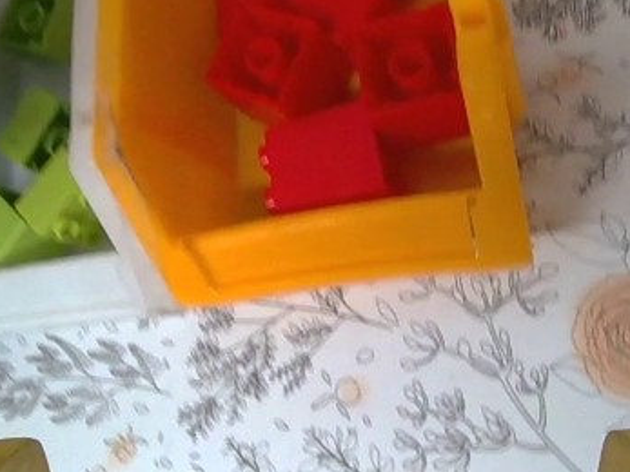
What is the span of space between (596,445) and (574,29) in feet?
0.457

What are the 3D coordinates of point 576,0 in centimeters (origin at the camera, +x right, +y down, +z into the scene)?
(9.3, -8.4, 24.8)

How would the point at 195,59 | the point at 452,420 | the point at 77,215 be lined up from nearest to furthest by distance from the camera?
the point at 452,420
the point at 195,59
the point at 77,215

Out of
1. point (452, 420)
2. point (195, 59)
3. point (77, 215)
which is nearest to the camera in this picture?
point (452, 420)

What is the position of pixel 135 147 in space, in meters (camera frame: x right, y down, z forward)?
(-0.055, -0.027, 0.217)

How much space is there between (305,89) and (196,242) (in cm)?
6.3

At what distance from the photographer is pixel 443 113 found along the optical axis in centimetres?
22.0

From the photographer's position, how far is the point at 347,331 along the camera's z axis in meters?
0.256

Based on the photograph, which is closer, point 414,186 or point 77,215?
point 414,186

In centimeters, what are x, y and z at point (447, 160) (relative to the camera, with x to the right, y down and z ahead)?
(4.7, -2.7, 25.0)

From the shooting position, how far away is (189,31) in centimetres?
25.6

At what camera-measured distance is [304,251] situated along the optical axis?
0.224 metres

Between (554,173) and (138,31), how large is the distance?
0.146 m

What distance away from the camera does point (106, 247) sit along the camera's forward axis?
0.296 meters

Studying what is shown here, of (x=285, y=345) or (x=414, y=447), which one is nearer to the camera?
(x=414, y=447)

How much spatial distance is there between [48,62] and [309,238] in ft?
0.616

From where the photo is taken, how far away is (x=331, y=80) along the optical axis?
251 mm

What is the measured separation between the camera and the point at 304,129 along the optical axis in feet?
0.778

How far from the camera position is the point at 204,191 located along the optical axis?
25.0 centimetres

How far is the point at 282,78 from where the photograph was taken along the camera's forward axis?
0.241m

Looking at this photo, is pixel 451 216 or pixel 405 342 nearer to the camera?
pixel 451 216

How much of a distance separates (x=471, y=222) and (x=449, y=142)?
55 mm

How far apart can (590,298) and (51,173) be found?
204mm
